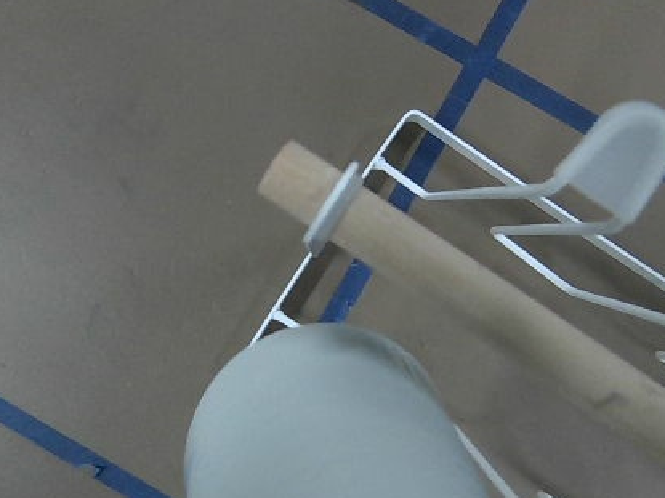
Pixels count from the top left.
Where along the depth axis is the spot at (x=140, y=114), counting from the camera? 33.0 cm from the camera.
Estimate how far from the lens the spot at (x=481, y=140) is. Maybe 33.0 cm.
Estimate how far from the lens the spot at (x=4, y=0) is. About 33.1 cm from the camera.
